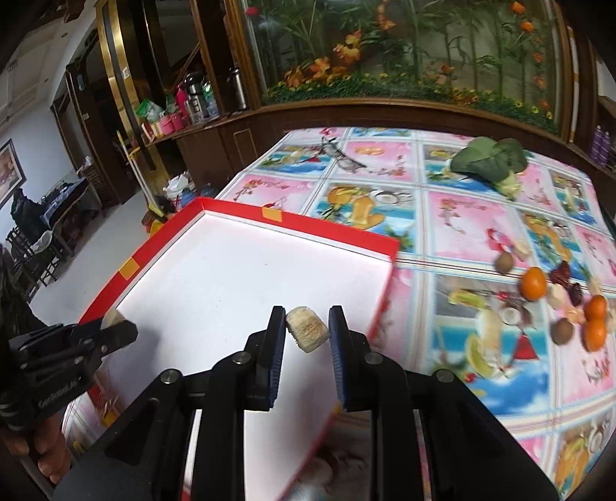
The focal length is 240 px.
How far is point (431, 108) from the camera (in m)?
0.803
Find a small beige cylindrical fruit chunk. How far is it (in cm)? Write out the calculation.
Position in the image: (308, 331)
Edges: (292, 309), (319, 345)
Size in the image = √((319 − 292)² + (345 − 309)²) = 45 px
Actual size ≈ 2.3 cm
Depth = focal length × actual size ÷ size in the image = 240 × 2.3 ÷ 45 = 12.3 cm
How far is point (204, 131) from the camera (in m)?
1.133
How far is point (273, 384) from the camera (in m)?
0.073
